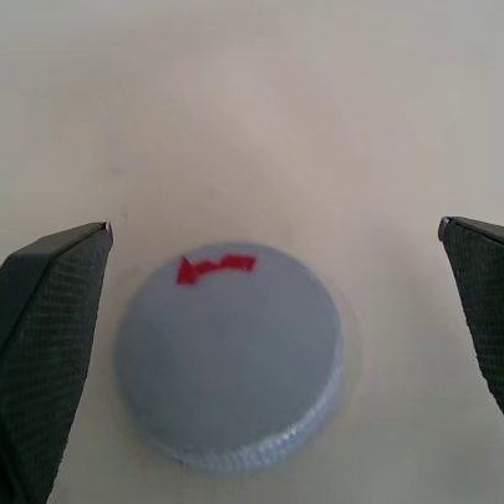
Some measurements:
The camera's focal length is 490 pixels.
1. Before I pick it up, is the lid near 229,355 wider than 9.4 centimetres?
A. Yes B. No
B.
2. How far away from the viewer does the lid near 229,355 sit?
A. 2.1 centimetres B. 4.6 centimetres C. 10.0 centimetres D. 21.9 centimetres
C.
